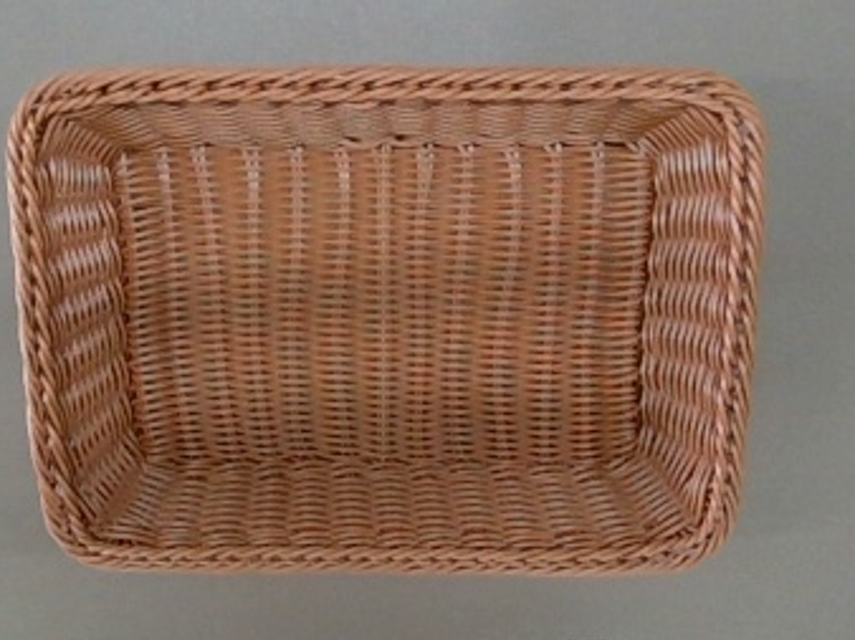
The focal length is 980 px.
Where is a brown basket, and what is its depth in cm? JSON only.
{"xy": [362, 320], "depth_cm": 51.4}
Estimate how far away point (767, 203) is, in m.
0.50
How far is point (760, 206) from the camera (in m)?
0.44
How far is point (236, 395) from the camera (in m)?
0.53
